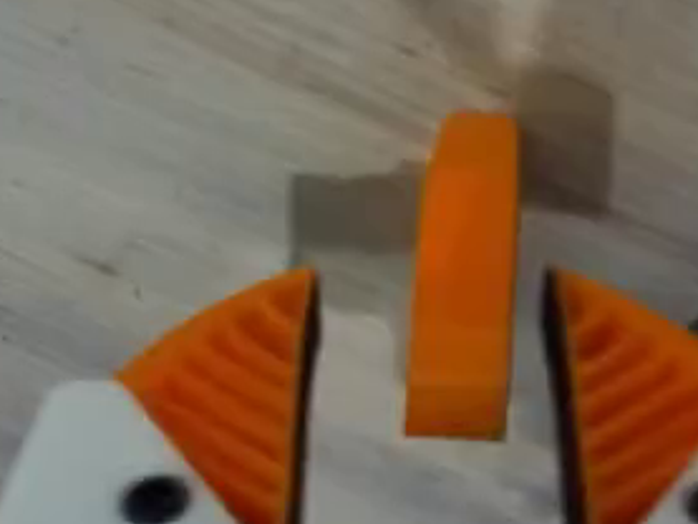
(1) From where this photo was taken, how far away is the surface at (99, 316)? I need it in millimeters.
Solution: Maybe 284 mm.
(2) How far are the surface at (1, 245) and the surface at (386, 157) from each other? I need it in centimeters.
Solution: Around 11.9 cm, point to point.
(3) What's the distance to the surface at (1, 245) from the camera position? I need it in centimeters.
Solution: The surface at (1, 245) sits about 28.0 cm away.
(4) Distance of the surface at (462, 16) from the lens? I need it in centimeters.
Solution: Close to 22.7 cm.
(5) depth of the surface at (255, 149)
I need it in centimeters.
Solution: 25.2 cm, roughly.
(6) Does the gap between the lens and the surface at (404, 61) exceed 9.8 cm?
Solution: Yes.
